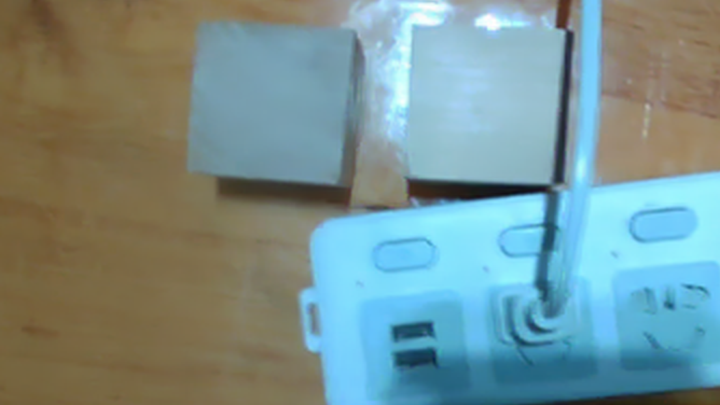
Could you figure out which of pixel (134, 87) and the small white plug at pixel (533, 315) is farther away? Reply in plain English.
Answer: Pixel (134, 87), by depth.
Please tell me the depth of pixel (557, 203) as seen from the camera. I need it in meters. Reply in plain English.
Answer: Estimated at 0.311 meters.
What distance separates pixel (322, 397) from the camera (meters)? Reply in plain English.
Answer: I'd estimate 0.350 meters.
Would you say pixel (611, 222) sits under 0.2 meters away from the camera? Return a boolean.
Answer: False
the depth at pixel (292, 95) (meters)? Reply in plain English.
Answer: 0.302 meters from the camera.
